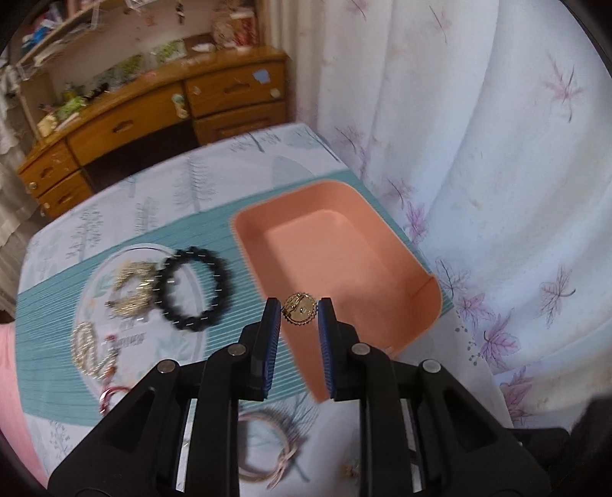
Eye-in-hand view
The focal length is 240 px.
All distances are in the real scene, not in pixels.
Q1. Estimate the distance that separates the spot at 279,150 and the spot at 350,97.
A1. approx. 28.1 centimeters

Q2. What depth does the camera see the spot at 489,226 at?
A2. approx. 23.5 centimeters

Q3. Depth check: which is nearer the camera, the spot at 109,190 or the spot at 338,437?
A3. the spot at 338,437

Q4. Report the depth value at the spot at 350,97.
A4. approx. 47.9 centimeters

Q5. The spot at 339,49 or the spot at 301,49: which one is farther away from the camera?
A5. the spot at 301,49

